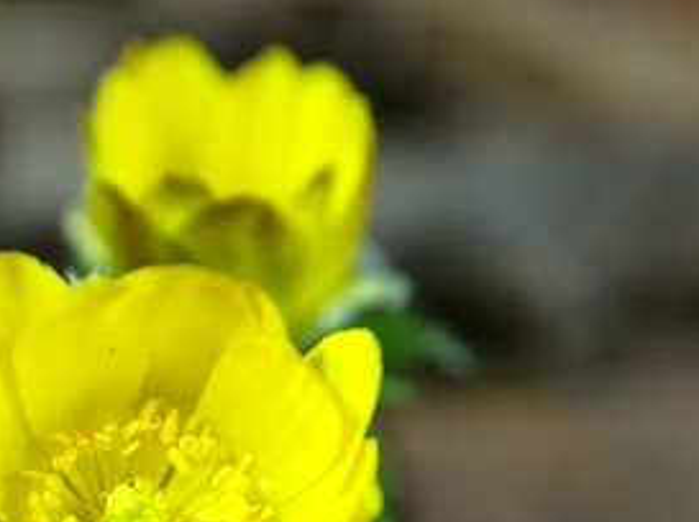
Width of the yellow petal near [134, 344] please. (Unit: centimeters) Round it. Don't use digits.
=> one centimetre
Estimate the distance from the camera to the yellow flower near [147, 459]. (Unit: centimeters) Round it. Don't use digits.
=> twenty-one centimetres
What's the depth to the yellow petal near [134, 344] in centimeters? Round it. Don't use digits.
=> twenty-one centimetres
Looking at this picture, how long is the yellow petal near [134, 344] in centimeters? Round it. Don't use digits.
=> two centimetres
